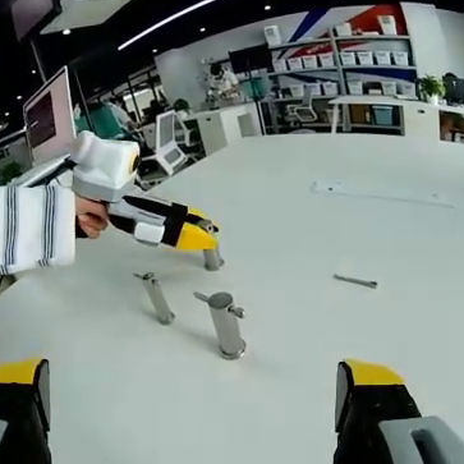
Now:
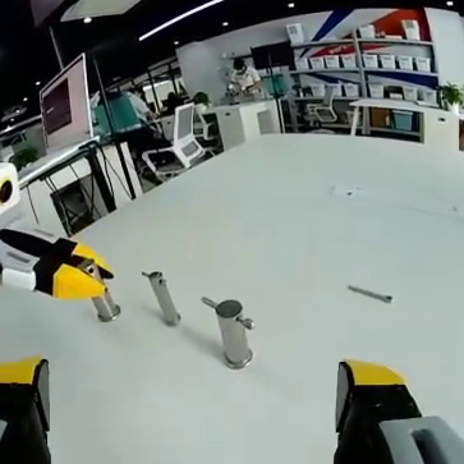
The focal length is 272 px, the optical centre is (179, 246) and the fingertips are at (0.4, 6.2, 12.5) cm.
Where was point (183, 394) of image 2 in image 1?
[181, 387]
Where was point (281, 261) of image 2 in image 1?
[268, 255]
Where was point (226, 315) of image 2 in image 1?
[218, 306]
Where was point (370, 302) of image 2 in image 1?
[355, 289]
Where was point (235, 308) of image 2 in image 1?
[226, 300]
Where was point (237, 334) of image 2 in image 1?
[229, 325]
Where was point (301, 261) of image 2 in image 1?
[286, 254]
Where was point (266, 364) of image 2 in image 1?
[260, 354]
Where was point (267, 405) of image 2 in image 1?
[263, 393]
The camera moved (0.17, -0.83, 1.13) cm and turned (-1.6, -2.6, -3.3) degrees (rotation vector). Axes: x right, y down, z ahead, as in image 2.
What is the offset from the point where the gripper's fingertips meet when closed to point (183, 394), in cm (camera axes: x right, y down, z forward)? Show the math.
Same point in image 1: (181, 387)
Lens distortion: too large to triangulate
Estimated depth ≈ 20.3 cm
Right of the camera ≈ 0.3 cm
Down from the camera ≈ 12.3 cm
From the fingertips = (right, down, depth) - fingertips = (0.3, 12.3, 20.3) - (0.4, 6.2, 12.5) = (-0.1, 6.1, 7.8) cm
Between the fingers? no
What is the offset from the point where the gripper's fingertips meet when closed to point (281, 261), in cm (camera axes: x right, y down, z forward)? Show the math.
Same point in image 1: (268, 255)
Lens distortion: small
Without the rotation = (268, 255) rotated by (1.6, 2.6, 3.3) degrees = (281, 253)
Disparity in y = 253 - 261 = -8 px, too small to triangulate
Estimated depth ≈ 32.2 cm
Right of the camera ≈ 12.7 cm
Down from the camera ≈ 1.9 cm
From the fingertips = (right, down, depth) - fingertips = (12.7, 1.9, 32.2) - (0.4, 6.2, 12.5) = (12.3, -4.3, 19.7) cm
Between the fingers? no
